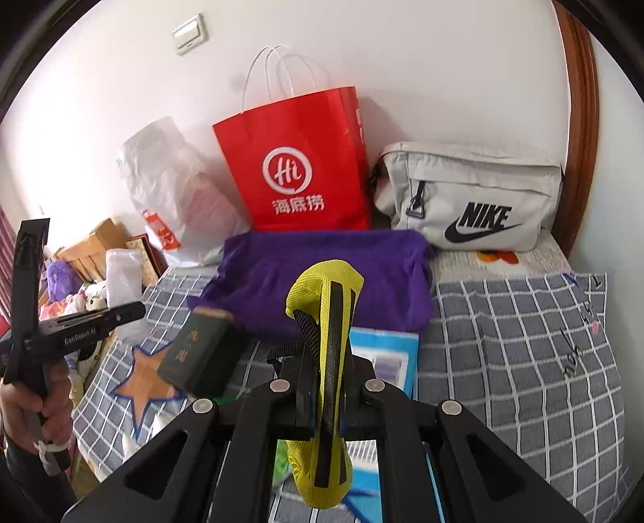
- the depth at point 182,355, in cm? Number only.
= 26.1
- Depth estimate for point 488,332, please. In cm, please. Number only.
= 26.2
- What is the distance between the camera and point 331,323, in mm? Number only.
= 91
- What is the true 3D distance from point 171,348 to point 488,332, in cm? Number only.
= 41.5
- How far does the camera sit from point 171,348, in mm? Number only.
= 273
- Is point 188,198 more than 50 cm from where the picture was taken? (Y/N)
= N.
